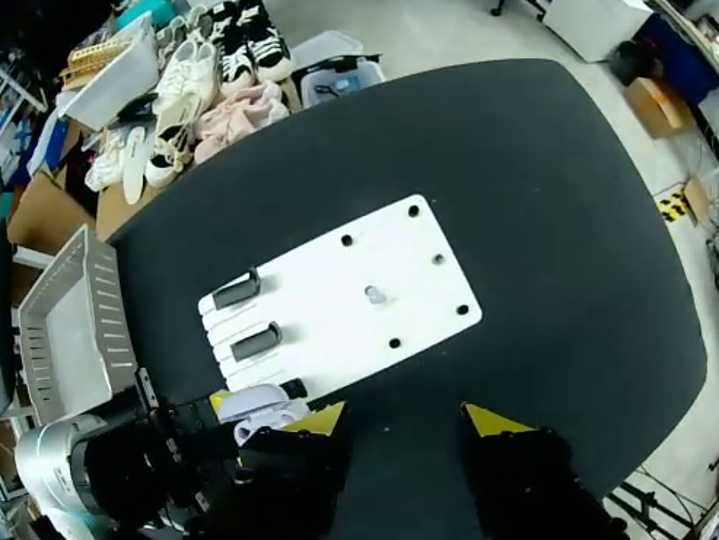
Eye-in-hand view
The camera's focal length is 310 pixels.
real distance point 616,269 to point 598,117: 27.5 centimeters
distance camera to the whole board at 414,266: 32.8 centimeters
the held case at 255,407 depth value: 16.1 centimeters
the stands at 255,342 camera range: 30.3 centimeters
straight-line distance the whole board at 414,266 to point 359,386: 14.4 centimeters
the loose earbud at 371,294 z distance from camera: 29.6 centimeters
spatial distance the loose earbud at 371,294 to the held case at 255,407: 16.4 centimeters
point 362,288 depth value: 32.8 centimeters
